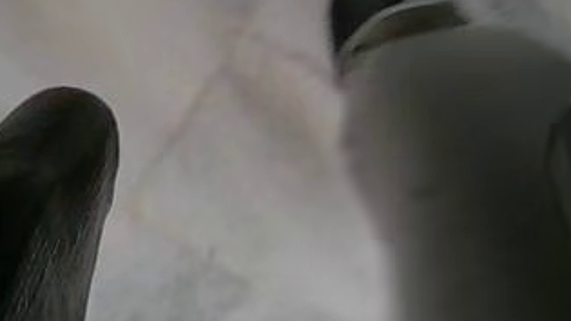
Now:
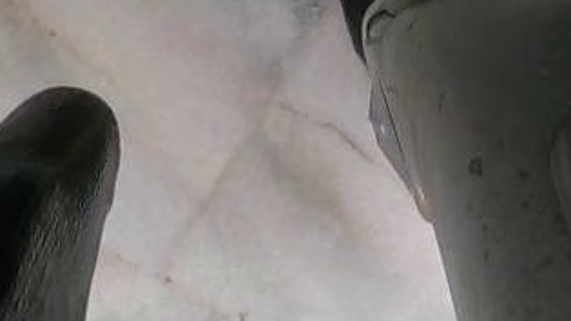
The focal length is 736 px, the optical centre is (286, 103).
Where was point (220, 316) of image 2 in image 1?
[189, 251]
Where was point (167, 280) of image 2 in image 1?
[136, 214]
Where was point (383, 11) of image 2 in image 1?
moved
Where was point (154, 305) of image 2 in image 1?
[124, 240]
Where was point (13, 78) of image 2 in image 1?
out of view
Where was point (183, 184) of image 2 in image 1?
[153, 115]
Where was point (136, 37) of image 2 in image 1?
out of view
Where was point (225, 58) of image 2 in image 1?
out of view
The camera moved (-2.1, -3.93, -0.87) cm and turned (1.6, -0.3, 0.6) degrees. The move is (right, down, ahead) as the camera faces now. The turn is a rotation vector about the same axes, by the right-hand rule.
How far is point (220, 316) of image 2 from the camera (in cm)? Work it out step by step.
In image 1: (189, 251)
Lens distortion: small
Corrected for the turn = (189, 251) rotated by (-1.6, 0.3, -0.6) degrees = (194, 273)
Disparity in y = 273 - 316 = -43 px
Pixels from centre = 273 - 103 = 170 px
Depth = (focal length * move down - pixels from centre * move ahead) / disparity = (736 * (-3.93) - 170 * (-0.87)) / (-43) = (-2892.48 - (-147.9)) / (-43) = -2744.58 / (-43) = 63.8 cm
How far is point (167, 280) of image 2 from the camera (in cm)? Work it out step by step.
In image 1: (136, 214)
Lens distortion: small
Corrected for the turn = (136, 214) rotated by (-1.6, 0.3, -0.6) degrees = (141, 237)
Disparity in y = 237 - 280 = -43 px
Pixels from centre = 237 - 103 = 134 px
Depth = (focal length * move down - pixels from centre * move ahead) / disparity = (736 * (-3.93) - 134 * (-0.87)) / (-43) = (-2892.48 - (-116.58)) / (-43) = -2775.9 / (-43) = 64.6 cm
